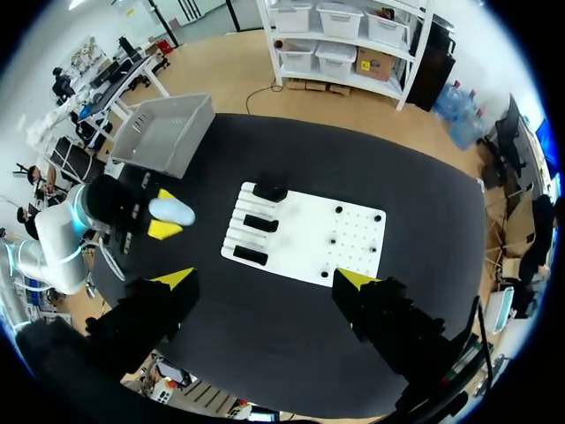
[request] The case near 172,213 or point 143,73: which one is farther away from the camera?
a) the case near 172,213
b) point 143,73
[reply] b) point 143,73
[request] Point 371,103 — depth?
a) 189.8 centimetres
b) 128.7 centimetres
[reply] b) 128.7 centimetres
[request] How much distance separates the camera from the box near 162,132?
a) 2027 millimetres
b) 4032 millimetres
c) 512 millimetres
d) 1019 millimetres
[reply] c) 512 millimetres
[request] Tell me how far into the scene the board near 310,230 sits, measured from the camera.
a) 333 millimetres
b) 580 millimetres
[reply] a) 333 millimetres
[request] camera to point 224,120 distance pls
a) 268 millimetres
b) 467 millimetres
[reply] b) 467 millimetres
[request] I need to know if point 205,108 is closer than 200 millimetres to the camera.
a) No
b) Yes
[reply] a) No
